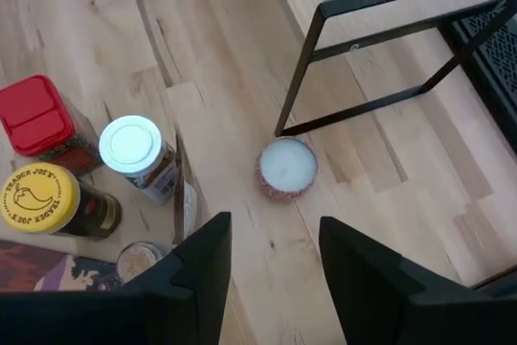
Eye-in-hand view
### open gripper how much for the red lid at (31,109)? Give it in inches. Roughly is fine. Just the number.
2

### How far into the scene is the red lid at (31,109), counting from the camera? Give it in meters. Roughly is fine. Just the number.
0.25

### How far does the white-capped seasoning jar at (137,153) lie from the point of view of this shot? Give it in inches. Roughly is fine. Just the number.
9

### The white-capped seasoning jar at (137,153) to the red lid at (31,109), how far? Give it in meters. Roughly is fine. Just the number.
0.11

